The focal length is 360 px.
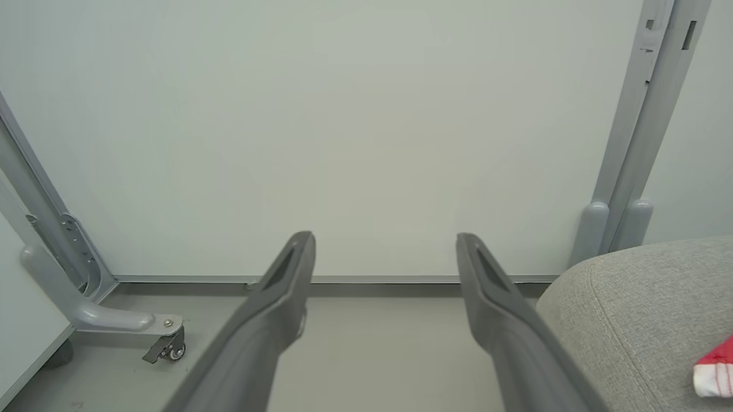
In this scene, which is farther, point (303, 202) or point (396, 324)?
point (396, 324)

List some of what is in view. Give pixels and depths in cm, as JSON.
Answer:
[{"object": "grey seat", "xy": [636, 309], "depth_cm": 26.2}, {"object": "white wall", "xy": [374, 99], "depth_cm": 51.2}, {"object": "grey floor", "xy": [382, 381], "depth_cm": 58.4}]

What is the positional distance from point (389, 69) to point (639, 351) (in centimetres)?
41.4

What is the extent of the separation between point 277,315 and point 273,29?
0.481 meters

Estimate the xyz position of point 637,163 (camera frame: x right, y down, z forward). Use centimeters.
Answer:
(41.0, -6.4, 52.4)

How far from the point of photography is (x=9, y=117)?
577 millimetres

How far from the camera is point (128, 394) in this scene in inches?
23.83

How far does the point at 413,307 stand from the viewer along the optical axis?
0.713 meters

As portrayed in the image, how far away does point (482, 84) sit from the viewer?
1.599 ft

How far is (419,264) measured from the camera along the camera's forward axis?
2.170ft

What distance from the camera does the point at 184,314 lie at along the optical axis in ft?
2.483

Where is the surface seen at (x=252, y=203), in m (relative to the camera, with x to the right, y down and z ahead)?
(-0.198, -0.004, 0.627)

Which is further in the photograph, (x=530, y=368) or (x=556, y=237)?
(x=556, y=237)

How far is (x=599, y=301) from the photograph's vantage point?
0.945 feet

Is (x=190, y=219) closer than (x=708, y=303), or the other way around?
(x=708, y=303)

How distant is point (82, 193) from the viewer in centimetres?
65.3

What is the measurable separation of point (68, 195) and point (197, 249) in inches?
9.97

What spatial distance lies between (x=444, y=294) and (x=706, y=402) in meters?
0.545
